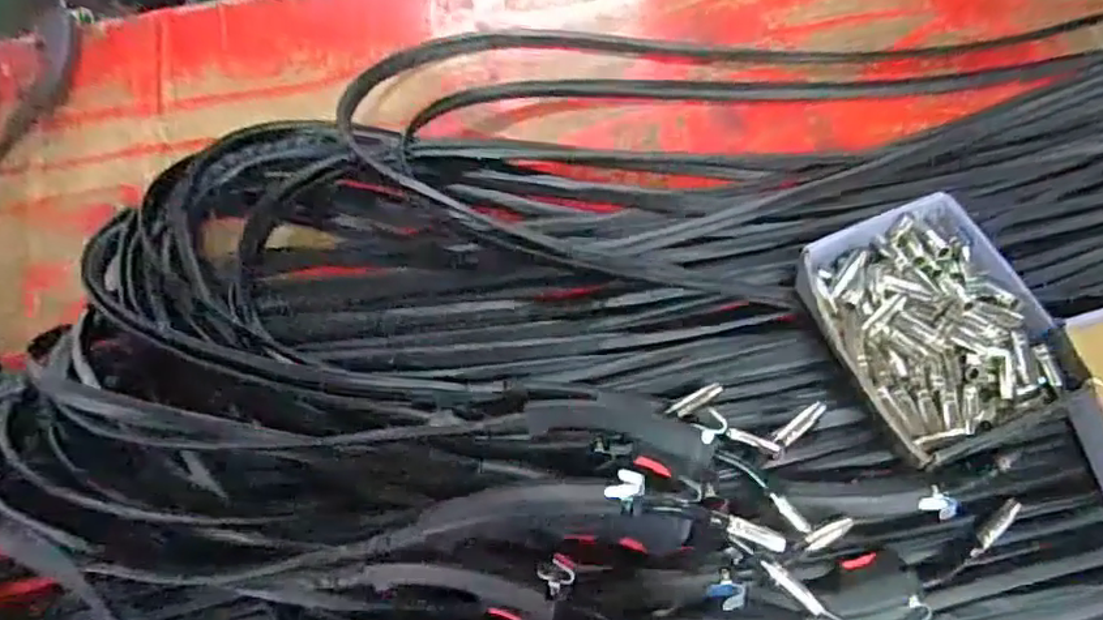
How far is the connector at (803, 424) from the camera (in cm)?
67.3
